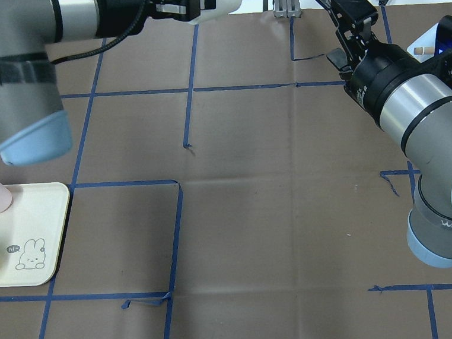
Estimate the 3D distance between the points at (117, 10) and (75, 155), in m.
0.559
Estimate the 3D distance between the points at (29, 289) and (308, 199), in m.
0.578
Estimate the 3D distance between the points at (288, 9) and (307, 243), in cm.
60.0
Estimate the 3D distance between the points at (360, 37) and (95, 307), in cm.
69.0
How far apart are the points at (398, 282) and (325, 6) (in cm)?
52.0
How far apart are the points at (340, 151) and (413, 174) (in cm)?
16.1
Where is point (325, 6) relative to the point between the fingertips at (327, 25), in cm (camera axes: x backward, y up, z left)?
5.5, 0.1, 0.8
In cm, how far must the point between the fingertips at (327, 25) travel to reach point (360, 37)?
10.5
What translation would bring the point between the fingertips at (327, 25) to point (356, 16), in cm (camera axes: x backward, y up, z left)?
11.0, -3.2, -1.8
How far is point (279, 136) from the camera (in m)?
0.925
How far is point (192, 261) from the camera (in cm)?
82.3
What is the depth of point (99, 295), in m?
0.802
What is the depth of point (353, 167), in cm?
88.4
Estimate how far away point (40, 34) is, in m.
1.097
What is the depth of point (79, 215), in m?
0.873
